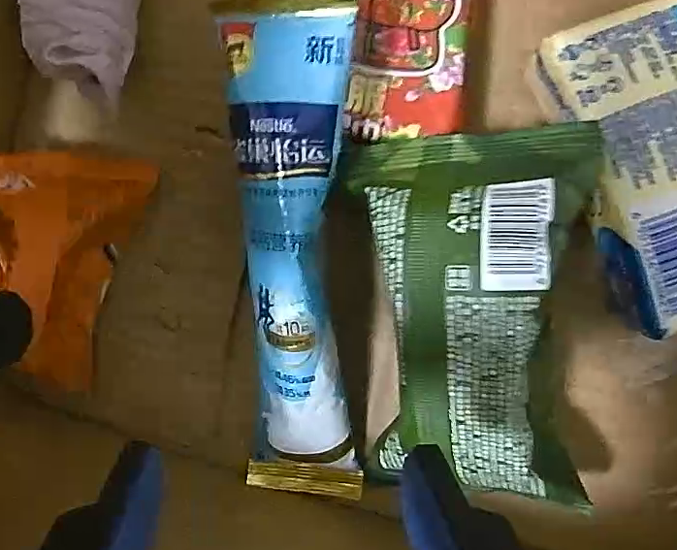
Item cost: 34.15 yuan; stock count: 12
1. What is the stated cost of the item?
The stated cost of the item is 34.15 yuan.
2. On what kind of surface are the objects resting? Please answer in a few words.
A plain brown surface
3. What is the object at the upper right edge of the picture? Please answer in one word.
Box
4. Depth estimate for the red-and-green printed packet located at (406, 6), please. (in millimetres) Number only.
173
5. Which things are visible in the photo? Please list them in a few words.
Blue sachet, green, red and orange packets, cream-and-blue box, crumpled pale lilac item
